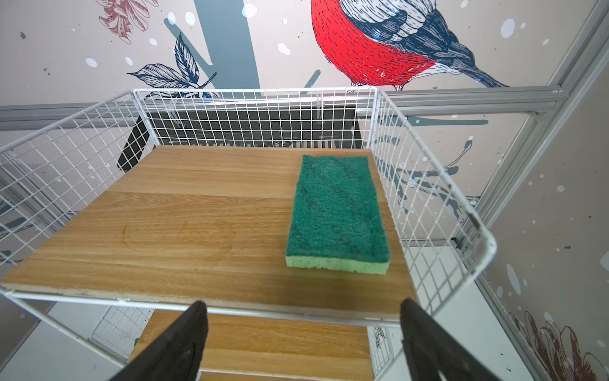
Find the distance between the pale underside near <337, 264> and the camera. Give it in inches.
about 6 inches
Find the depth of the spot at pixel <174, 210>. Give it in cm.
about 20 centimetres
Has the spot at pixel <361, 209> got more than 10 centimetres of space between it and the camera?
yes
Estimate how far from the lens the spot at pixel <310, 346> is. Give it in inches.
about 10 inches
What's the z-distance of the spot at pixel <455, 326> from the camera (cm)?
about 49 centimetres
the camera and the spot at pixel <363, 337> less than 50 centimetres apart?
yes
